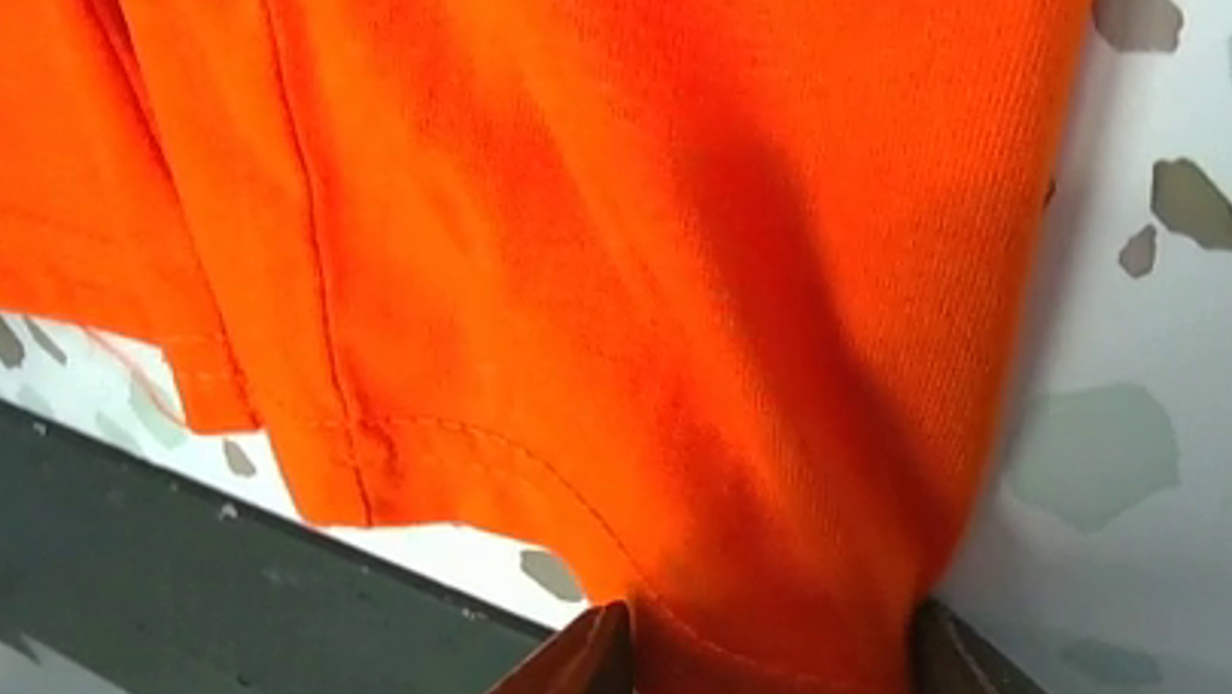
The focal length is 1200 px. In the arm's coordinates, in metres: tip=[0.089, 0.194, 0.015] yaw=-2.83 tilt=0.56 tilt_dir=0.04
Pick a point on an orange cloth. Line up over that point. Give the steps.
Orange cloth: at (552, 117)
Going straight down, the gripper lands at: (770, 622)
Gap right in the picture: about -0.023 m
Gap up in the picture: about 0.061 m
Picture right, in the arm's axes = (cos(yaw), sin(yaw)) = (cos(-2.83), sin(-2.83)) = (-0.952, -0.307)
Picture up, in the arm's axes = (-sin(yaw), cos(yaw)) = (0.307, -0.952)
Move = gap right * picture right + gap up * picture up = -0.023 * (-0.952, -0.307) + 0.061 * (0.307, -0.952) = (0.041, -0.051) m
New position = tip + move = (0.089, 0.194) + (0.041, -0.051) = (0.130, 0.143) m
Length of the move = sqrt(0.041^2 + (-0.051)^2) = 0.065 m
Lined up already (within 0.02 m)? 0.065 >= 0.02, so no
